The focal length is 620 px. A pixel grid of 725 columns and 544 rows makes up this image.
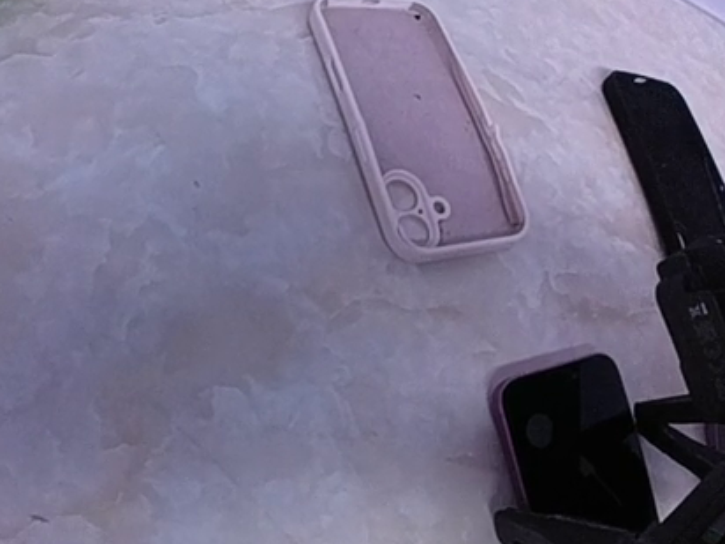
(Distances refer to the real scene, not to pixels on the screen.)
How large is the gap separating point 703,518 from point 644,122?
0.898 feet

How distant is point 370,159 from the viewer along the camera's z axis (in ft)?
0.91

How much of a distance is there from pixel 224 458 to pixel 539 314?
6.21 inches

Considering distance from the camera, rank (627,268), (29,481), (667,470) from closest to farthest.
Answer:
(29,481)
(667,470)
(627,268)

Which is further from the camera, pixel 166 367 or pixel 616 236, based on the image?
pixel 616 236

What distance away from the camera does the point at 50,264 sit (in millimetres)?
217

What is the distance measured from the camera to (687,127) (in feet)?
1.25

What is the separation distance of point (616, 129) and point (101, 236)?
30.3cm

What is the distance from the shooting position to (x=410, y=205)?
28.2 cm

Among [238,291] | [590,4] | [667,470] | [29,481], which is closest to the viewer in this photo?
[29,481]

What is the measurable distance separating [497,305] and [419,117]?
0.328 ft

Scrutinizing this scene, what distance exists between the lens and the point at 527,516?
0.22m

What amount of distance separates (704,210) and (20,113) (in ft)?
1.28

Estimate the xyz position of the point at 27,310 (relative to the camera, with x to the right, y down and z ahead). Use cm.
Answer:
(-12.4, 1.4, 20.8)

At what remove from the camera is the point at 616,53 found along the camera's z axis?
0.40 meters

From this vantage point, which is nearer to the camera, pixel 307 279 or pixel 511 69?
pixel 307 279

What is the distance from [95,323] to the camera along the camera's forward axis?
216 millimetres

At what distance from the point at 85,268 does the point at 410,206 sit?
14.4 cm

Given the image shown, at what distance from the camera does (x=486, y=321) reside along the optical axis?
0.27 meters

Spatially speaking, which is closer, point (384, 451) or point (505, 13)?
point (384, 451)

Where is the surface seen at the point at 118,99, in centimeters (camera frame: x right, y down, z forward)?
(-10.7, -7.7, 25.3)

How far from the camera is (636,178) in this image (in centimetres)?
35.1

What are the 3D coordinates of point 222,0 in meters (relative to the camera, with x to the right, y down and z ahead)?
(-0.071, -0.140, 0.294)
